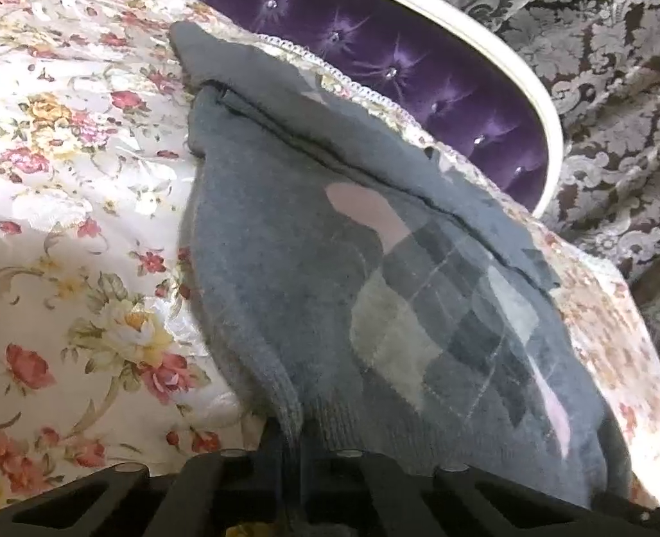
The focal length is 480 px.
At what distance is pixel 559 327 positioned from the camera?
1.242 feet

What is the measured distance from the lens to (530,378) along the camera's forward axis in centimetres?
25.2

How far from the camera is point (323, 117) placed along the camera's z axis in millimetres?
350

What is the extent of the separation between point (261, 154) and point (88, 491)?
0.702 ft

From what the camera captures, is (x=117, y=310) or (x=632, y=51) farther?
(x=632, y=51)

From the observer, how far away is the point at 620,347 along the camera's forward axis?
1.903 ft

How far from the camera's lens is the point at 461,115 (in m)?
0.667

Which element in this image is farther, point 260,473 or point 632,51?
point 632,51

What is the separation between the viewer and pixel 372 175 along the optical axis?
32.7cm

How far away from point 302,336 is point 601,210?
877 mm

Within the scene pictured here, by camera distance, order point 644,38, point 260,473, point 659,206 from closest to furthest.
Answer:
point 260,473
point 644,38
point 659,206

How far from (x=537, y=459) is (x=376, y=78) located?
1.778ft

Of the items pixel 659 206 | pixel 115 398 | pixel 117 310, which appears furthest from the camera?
pixel 659 206

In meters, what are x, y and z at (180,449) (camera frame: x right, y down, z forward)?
(-0.043, 0.052, 0.126)

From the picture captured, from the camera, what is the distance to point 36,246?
14.4cm

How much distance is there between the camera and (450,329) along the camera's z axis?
0.241 meters

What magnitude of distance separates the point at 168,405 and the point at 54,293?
0.172ft

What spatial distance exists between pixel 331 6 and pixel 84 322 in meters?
0.567

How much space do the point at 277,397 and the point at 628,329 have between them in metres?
0.780

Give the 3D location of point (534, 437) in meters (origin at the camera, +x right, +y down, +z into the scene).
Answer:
(0.105, 0.082, 0.215)

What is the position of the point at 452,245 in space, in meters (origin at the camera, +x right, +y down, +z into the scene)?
(0.085, -0.017, 0.327)

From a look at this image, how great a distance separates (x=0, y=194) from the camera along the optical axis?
14.9cm

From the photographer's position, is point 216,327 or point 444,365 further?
point 444,365
